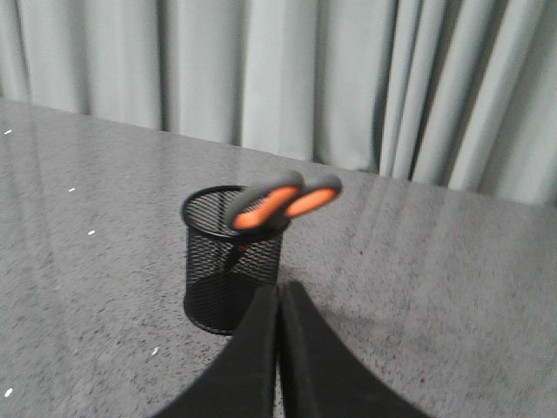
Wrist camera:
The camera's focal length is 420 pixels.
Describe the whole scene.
A black mesh cup stands on a speckled grey surface, holding scissors with grey and orange handles. Pale vertical folds or panels line the background, and a dark, blurry gripper part reaches up from the bottom edge.
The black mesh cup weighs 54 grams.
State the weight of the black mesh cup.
54 grams
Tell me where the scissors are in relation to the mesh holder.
The scissors are in the black mesh holder, with their handles sticking out of the top.
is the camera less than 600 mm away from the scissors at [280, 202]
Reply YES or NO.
YES
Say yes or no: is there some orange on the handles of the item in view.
Yes, the handles have orange parts.
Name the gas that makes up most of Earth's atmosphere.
Nitrogen makes up most of Earth's atmosphere.
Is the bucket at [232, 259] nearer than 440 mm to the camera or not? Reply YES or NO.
YES
